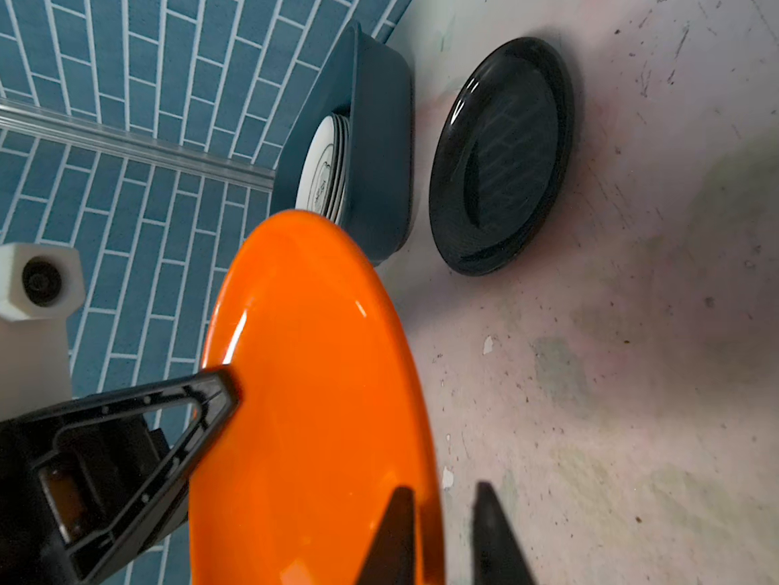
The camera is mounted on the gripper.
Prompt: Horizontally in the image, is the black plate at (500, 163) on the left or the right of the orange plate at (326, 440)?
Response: right

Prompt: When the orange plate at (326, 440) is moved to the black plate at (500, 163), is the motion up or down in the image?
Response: up

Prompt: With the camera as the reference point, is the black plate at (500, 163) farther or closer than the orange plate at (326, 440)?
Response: farther

